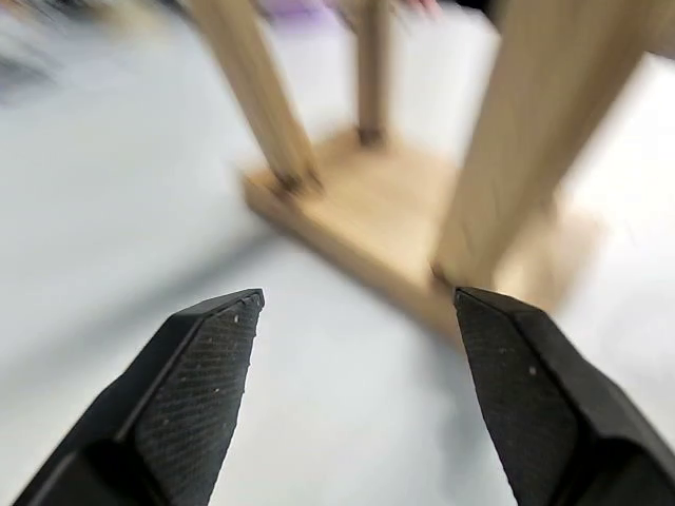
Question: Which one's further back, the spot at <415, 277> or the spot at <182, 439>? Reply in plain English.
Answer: Farther: the spot at <415, 277>

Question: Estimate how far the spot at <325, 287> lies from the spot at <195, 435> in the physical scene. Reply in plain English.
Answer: Somewhere around 14.4 centimeters.

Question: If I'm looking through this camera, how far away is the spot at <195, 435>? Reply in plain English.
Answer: I'd estimate 6.4 centimeters.

